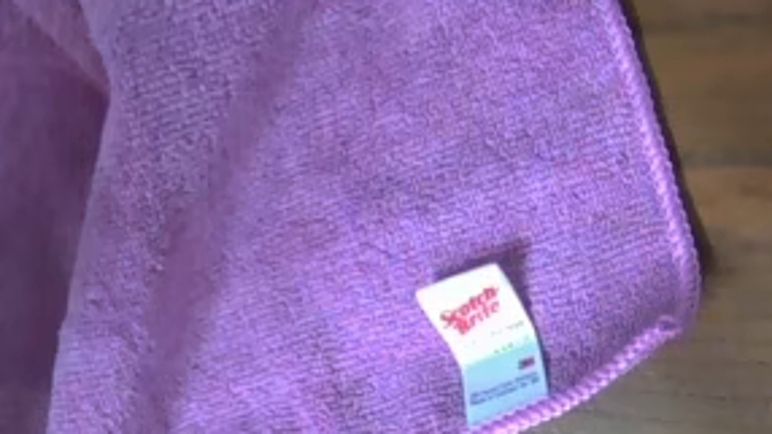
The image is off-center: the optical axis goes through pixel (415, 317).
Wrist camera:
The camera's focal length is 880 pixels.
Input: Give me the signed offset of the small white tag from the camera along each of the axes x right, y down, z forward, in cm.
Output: 1.4, -0.2, 20.7
